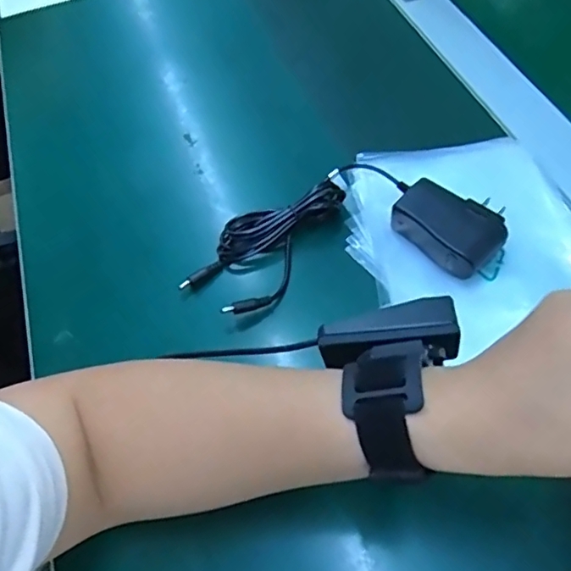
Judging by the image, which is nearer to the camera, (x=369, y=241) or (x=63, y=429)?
(x=63, y=429)

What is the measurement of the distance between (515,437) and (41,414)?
21.7 centimetres

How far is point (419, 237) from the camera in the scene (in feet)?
1.304

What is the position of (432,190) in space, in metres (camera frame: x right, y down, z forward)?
(0.104, -0.068, 0.396)

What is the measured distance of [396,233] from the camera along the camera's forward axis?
407mm

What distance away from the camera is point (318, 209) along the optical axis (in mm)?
411

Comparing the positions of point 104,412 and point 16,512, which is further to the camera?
point 104,412

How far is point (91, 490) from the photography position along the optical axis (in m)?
0.271

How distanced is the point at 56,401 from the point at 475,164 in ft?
1.118

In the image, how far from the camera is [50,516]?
234 millimetres

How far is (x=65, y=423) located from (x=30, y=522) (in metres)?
0.058

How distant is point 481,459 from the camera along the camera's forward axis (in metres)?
0.222

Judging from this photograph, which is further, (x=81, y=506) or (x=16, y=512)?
(x=81, y=506)

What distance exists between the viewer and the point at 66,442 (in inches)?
10.51

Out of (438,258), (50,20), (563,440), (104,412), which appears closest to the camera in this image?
(563,440)

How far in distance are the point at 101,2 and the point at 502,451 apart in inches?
24.74

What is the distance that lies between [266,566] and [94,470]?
5.08 inches

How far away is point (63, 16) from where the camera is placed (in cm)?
61.1

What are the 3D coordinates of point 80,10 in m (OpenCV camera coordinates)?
(-0.228, -0.305, 0.620)

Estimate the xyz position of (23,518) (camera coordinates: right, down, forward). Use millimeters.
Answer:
(-101, 90, 216)

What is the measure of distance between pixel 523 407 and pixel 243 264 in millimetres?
247

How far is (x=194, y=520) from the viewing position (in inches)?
12.88

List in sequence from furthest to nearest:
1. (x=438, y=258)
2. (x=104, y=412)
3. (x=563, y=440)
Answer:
(x=438, y=258) → (x=104, y=412) → (x=563, y=440)
